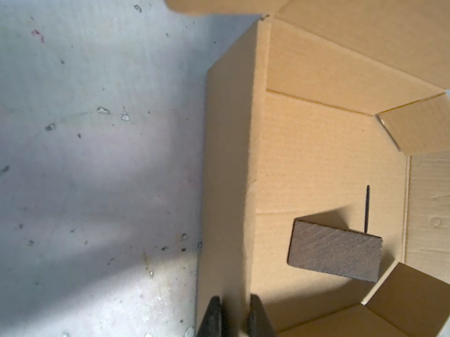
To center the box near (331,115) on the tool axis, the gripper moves 2.9 inches right and 1.9 inches up.
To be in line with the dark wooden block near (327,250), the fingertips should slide 2.6 inches right.
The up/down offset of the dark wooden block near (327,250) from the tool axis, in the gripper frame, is 1.0 inches down.
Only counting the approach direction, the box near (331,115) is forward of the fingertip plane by 4.0 inches.
